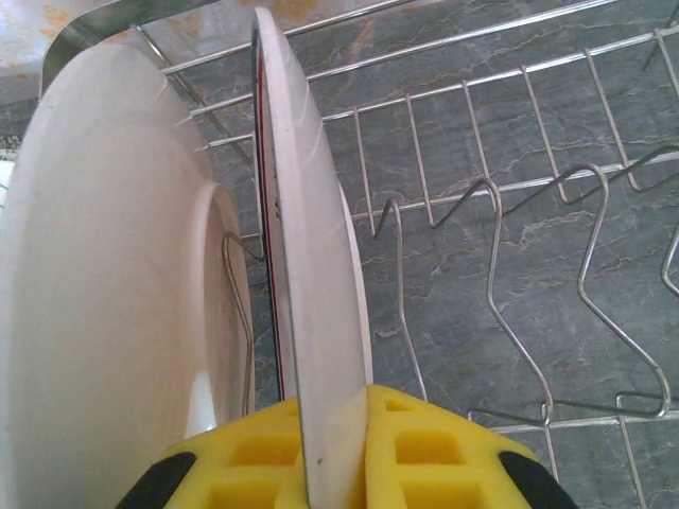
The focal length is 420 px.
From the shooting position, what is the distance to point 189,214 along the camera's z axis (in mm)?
117

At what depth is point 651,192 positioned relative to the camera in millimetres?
207

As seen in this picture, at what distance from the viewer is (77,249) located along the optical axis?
7.2 centimetres

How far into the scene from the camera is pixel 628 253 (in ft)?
0.670

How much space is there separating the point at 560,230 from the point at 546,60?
0.100 m

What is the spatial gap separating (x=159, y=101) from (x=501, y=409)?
7.80 inches

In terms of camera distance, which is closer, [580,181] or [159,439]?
[159,439]

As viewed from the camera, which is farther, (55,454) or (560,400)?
(560,400)

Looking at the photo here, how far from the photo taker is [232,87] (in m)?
0.282

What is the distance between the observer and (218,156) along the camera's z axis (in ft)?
0.885

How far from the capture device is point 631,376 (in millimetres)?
194

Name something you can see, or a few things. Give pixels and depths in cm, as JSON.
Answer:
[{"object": "pale plate", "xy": [106, 318], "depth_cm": 7.6}]

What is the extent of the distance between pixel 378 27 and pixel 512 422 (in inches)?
9.63

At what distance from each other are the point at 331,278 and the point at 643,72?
0.808ft

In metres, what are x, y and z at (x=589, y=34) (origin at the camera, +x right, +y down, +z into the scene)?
(0.138, -0.122, 0.231)

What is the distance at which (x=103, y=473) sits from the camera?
7.0 centimetres

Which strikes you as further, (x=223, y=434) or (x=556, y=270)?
(x=556, y=270)

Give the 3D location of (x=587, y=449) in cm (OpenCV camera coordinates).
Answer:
(11.4, 9.3, 19.2)
